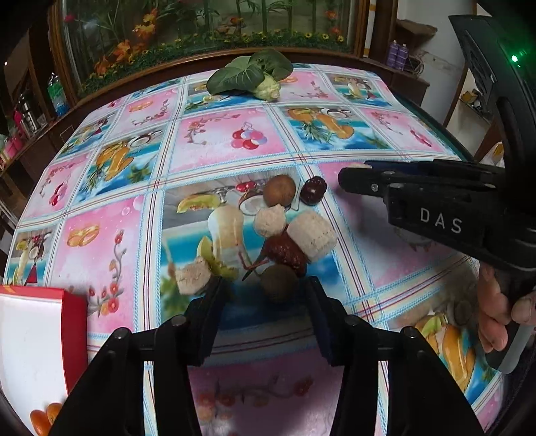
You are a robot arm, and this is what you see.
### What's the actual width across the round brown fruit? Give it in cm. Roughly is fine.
Somewhere near 2 centimeters.

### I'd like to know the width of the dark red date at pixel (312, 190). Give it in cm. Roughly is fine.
My estimate is 2 centimeters.

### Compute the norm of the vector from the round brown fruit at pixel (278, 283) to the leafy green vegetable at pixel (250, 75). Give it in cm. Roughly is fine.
That's roughly 29 centimeters.

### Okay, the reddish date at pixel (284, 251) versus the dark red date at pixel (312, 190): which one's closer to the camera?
The reddish date is closer.

